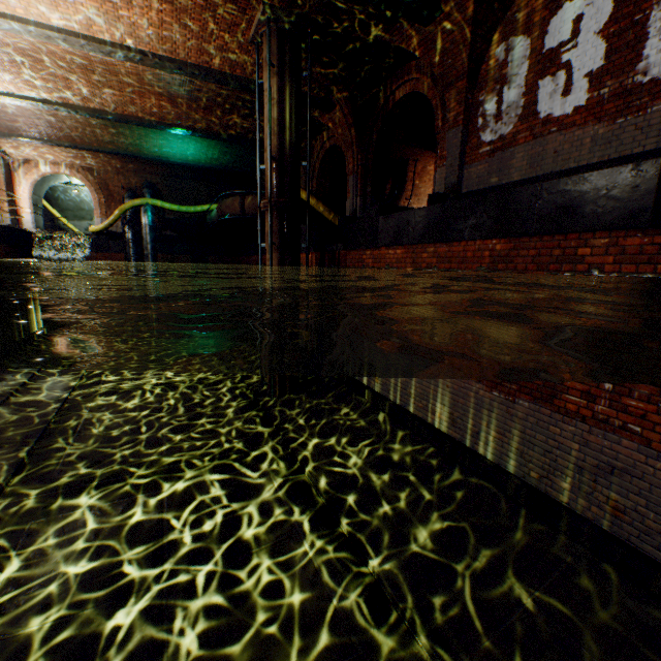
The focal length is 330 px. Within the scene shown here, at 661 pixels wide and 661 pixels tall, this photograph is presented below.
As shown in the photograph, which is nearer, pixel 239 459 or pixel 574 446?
pixel 574 446

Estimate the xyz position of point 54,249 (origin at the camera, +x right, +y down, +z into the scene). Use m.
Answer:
(-15.67, -4.60, 18.75)

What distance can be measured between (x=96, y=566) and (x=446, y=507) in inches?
201

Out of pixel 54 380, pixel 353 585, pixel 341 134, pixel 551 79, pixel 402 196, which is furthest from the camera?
pixel 402 196

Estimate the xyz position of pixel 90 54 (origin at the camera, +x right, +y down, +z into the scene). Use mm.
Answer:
(-6851, -7883, 9430)

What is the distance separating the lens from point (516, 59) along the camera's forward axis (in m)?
6.91

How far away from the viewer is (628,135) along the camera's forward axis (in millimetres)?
5359

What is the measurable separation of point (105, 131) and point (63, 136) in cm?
215

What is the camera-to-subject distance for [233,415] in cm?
914

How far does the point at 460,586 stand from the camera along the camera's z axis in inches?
161

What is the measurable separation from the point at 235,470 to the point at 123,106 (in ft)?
46.0

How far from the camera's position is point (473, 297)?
18.2ft

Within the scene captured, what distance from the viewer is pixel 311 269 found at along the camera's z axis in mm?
11578

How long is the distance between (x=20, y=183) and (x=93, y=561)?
23.6 metres

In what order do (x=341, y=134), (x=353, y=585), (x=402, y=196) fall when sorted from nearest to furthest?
(x=353, y=585) < (x=341, y=134) < (x=402, y=196)

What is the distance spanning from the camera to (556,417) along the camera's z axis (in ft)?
14.7

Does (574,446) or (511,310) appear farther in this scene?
(511,310)

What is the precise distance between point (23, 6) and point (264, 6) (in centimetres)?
554

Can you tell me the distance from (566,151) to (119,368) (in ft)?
50.2

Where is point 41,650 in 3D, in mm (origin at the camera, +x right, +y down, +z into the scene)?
(-3153, 3491, 3609)

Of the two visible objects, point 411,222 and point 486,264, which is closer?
point 486,264

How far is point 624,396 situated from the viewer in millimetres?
3791

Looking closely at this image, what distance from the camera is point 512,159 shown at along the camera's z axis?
7.12 metres
